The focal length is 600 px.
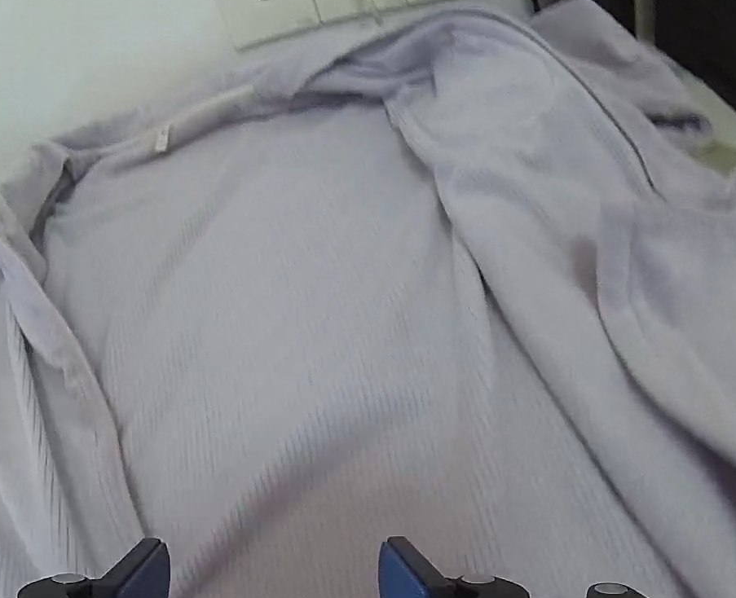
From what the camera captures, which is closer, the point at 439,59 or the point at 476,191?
the point at 476,191

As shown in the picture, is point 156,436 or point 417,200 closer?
point 156,436

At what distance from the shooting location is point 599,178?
392 millimetres

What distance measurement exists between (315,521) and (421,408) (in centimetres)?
7.5

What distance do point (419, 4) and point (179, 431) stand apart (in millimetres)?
475

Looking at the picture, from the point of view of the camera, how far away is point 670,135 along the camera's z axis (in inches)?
16.45

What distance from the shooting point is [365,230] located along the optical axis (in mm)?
420

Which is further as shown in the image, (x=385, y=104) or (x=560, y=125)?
(x=385, y=104)

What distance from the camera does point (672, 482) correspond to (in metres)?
0.220

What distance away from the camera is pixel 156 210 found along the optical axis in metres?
0.491

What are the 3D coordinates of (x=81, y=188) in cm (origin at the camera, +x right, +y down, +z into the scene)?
(-27.9, -11.8, 55.5)

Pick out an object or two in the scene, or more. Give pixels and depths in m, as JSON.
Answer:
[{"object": "lilac ribbed cardigan", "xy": [301, 344], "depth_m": 0.352}]

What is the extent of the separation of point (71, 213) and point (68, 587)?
0.522m

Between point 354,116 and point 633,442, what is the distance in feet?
1.262

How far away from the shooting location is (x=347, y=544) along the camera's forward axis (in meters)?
0.248

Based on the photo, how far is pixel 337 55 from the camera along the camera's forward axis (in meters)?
0.501

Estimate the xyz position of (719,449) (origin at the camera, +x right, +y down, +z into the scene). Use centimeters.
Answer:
(14.8, 5.5, 21.8)

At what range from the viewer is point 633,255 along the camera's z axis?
301 mm
